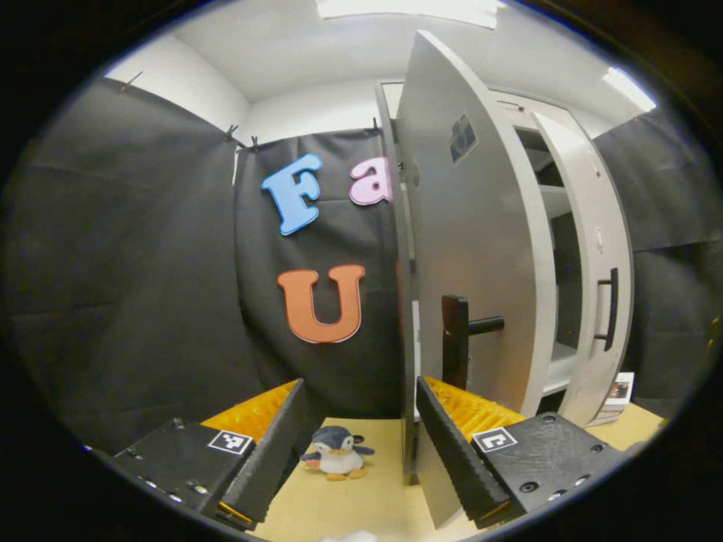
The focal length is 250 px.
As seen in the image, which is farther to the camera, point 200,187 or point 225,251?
point 225,251

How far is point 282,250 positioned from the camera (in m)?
0.876

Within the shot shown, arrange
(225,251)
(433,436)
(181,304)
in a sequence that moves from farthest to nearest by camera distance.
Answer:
(225,251), (181,304), (433,436)

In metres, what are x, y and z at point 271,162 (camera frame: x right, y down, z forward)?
(-0.378, -0.514, 0.865)

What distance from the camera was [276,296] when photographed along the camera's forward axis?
871 millimetres

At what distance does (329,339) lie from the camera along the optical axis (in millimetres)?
856

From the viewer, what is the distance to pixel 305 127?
114.9 centimetres

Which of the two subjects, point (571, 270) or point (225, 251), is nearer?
point (571, 270)

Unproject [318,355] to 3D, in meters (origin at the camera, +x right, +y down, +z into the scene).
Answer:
(-0.163, 0.366, 0.856)

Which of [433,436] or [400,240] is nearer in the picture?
[433,436]

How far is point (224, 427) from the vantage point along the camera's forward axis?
70 mm

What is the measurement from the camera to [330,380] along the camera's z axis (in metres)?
0.851

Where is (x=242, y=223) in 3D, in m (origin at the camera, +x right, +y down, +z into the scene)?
(-0.463, -0.209, 0.844)

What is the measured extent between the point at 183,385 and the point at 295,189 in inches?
34.17

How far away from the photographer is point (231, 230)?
0.784 metres

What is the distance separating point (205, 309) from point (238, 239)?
1.117 feet

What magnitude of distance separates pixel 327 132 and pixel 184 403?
4.102 ft

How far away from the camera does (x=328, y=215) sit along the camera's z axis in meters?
0.863

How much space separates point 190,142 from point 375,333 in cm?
102.1

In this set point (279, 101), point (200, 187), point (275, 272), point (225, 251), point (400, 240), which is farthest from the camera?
point (279, 101)

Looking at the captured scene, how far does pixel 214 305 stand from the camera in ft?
2.209

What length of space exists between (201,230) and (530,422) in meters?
0.851

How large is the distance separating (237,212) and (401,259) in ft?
2.543
